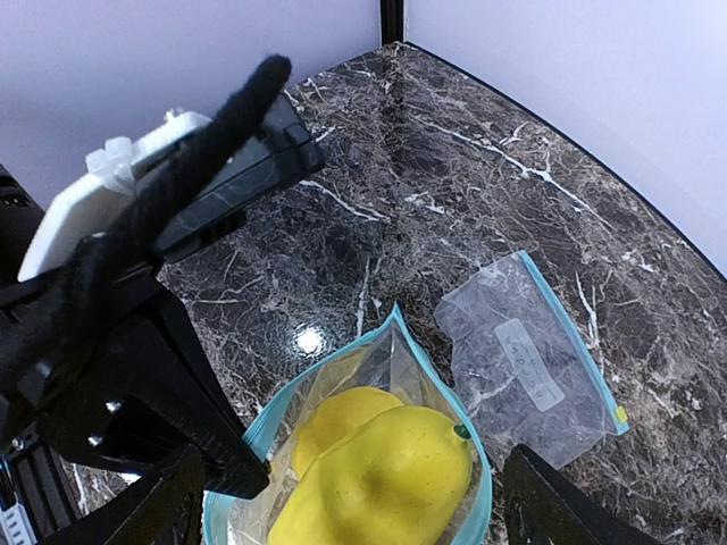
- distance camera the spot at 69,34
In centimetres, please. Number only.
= 30.9
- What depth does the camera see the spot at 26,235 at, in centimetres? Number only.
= 10.2
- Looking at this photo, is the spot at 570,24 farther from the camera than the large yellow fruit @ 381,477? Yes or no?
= yes
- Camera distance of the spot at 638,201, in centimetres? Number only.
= 39.0
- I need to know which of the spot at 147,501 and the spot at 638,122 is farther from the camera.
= spot at 638,122
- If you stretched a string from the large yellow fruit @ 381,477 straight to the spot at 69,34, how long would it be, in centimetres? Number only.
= 52.0
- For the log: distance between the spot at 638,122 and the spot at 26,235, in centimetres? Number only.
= 55.9
